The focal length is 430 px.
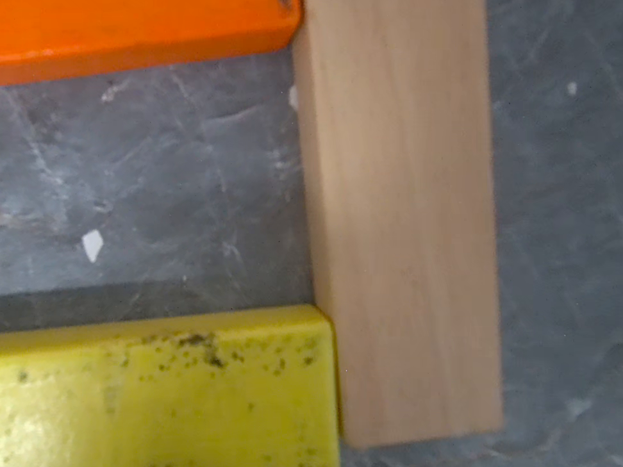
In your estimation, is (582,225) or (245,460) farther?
(582,225)

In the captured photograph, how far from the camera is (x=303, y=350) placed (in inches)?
3.16

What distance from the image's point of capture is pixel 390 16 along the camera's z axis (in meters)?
0.08

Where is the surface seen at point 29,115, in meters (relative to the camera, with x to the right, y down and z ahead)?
(-0.057, -0.022, 0.076)

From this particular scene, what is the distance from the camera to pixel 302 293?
0.09 metres

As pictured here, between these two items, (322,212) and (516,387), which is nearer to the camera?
(322,212)

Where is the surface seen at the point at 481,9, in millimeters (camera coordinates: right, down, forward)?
(27, -35, 83)

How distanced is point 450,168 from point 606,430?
7.1 centimetres

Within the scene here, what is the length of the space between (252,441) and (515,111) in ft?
0.27

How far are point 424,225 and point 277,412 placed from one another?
0.136ft

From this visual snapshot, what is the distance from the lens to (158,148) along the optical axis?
8.4cm

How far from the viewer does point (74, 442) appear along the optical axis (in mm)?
70

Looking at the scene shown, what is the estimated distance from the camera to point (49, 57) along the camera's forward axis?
67 millimetres

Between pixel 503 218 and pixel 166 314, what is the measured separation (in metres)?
0.07

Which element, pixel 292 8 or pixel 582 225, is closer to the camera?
pixel 292 8

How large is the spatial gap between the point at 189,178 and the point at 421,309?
5.0 centimetres

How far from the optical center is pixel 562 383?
11.0 cm

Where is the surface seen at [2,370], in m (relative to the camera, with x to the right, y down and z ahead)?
(-0.055, 0.023, 0.066)

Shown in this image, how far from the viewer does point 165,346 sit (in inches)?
2.88

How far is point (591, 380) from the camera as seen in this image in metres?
0.11

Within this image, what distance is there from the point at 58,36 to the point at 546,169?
0.10m
